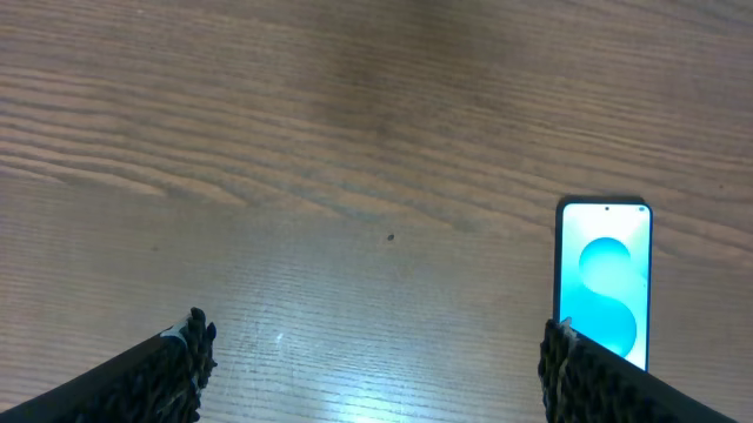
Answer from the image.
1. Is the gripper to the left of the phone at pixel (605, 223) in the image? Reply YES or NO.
YES
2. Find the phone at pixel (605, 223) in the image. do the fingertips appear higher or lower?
lower
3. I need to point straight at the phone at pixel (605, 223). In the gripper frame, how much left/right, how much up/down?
0.178 meters right; 0.068 meters down
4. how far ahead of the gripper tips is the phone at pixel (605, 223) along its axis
0.195 meters
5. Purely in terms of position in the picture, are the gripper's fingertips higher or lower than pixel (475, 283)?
lower
